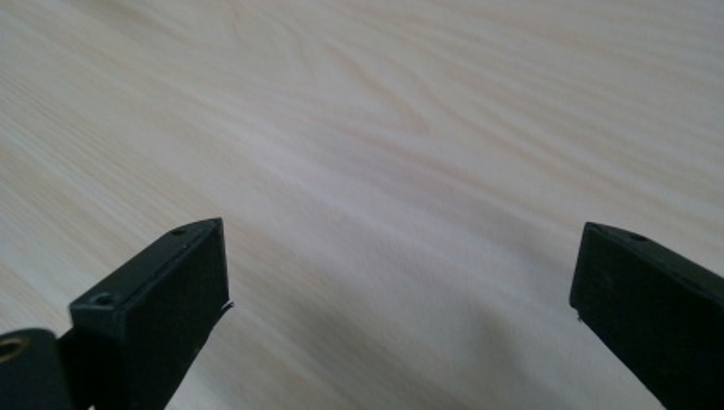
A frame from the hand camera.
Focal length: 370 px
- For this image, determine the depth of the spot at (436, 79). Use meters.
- 0.169 m
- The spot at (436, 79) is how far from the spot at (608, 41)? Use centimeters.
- 9.0 cm
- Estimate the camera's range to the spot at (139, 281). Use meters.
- 0.061 m
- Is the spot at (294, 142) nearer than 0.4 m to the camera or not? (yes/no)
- yes
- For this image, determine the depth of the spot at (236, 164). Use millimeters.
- 149 mm
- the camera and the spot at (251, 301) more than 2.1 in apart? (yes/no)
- yes
